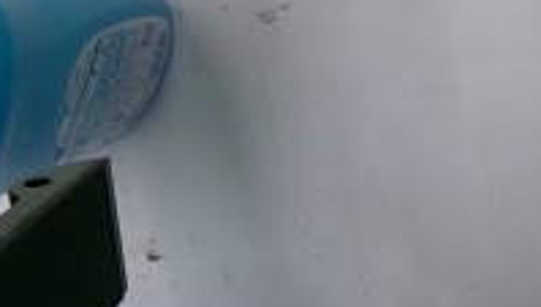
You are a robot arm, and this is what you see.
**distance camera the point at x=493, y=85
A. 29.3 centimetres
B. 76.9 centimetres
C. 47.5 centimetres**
A.

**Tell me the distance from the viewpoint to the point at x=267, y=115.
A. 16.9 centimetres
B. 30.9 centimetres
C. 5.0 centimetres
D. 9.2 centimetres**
B.

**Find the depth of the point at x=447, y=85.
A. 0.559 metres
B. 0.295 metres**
B.

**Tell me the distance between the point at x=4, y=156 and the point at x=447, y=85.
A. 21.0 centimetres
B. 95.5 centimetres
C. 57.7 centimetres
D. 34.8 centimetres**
A.

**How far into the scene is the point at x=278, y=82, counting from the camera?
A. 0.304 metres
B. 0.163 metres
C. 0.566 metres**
A.

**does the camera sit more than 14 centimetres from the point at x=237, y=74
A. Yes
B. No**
A.

